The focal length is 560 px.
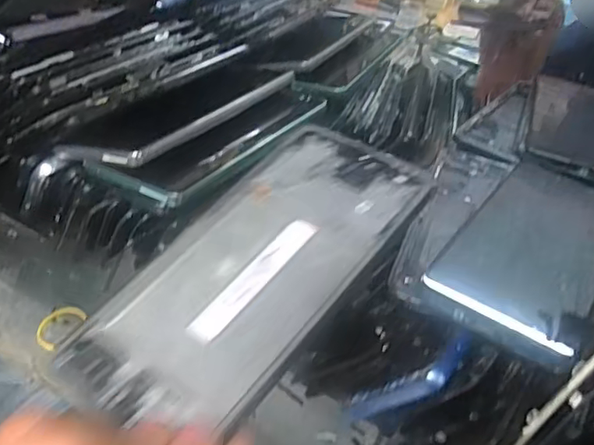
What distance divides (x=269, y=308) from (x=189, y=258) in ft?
0.138

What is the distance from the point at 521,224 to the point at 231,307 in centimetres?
25.6

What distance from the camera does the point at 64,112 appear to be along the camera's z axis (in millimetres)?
307

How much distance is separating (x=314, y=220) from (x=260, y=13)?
0.285 metres

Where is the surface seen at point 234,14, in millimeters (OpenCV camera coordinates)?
(-50, -166, 450)

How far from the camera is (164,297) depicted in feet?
0.709

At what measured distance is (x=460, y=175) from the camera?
35.7cm

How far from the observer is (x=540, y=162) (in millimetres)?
372

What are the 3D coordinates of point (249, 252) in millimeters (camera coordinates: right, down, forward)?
(-19, 13, 228)

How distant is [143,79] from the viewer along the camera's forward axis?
0.344 m

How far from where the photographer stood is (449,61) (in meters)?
1.247

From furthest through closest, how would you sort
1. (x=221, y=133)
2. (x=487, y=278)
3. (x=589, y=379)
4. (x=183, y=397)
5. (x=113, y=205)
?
(x=487, y=278) → (x=221, y=133) → (x=113, y=205) → (x=589, y=379) → (x=183, y=397)

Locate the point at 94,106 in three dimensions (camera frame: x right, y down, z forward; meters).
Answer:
(-0.115, -0.066, 0.314)

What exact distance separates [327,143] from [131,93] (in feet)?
0.457

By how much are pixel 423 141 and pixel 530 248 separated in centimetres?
10.7

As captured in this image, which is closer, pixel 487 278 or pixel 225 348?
pixel 225 348

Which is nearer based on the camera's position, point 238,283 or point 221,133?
point 238,283

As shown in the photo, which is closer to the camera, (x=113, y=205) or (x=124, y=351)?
(x=124, y=351)

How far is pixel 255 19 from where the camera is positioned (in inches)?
17.68

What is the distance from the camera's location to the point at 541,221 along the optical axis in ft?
1.255

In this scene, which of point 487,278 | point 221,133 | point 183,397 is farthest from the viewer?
point 487,278

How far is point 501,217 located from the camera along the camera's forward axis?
39.8 cm
